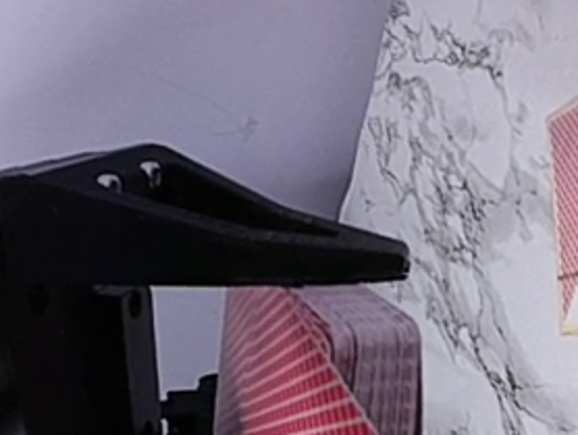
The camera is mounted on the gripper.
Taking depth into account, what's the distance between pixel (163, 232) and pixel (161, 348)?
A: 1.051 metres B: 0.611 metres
B
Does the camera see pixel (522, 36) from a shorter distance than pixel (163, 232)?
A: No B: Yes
A
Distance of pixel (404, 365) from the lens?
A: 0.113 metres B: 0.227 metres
A
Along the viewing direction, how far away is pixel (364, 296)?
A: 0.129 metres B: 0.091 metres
A
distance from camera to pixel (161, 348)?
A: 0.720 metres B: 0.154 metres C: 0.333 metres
A
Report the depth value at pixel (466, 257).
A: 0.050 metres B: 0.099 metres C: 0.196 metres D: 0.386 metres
D
